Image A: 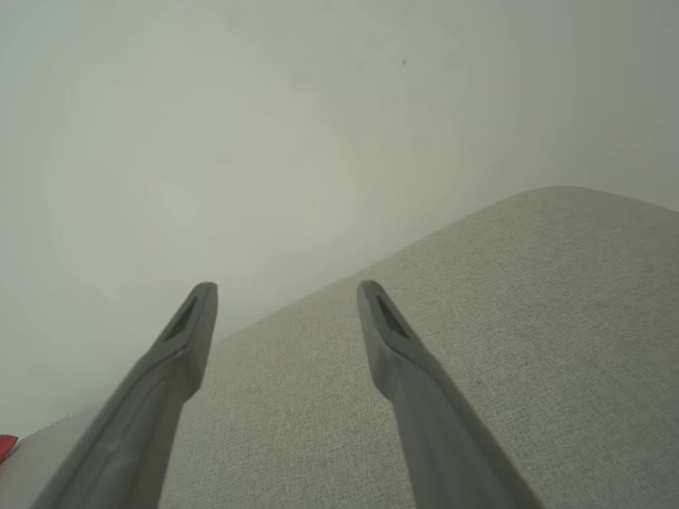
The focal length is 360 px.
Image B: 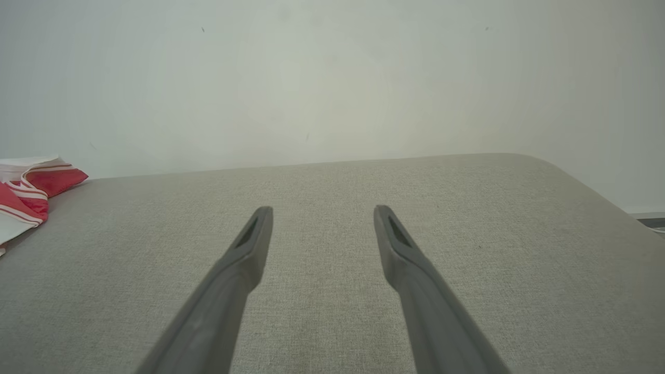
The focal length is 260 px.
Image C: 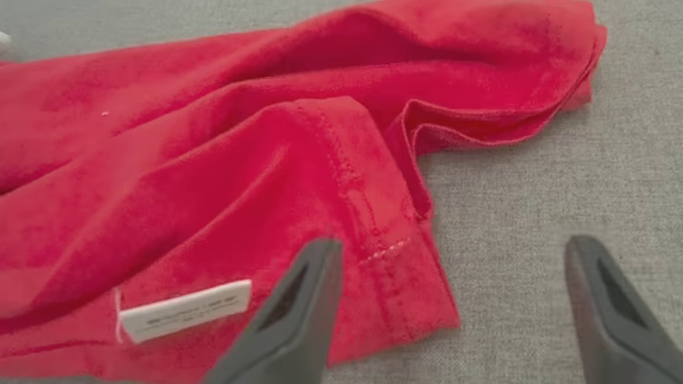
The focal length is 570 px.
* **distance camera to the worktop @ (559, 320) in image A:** 26.9 cm
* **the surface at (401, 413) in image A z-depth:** 7.7 cm
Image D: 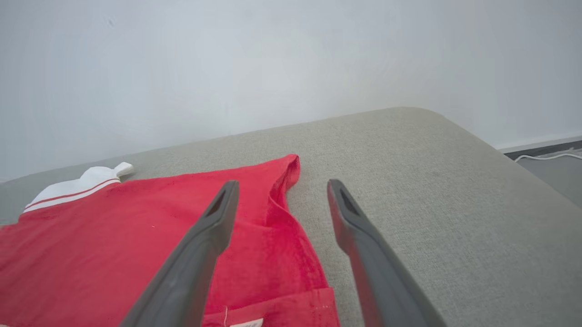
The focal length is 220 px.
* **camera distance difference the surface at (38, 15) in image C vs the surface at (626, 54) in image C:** 12.4 cm
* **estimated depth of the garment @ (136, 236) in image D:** 24.6 cm
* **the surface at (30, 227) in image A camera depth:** 53.0 cm
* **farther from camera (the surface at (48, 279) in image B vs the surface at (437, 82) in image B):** The surface at (437, 82) in image B
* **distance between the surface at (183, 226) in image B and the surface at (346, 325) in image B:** 23.6 cm
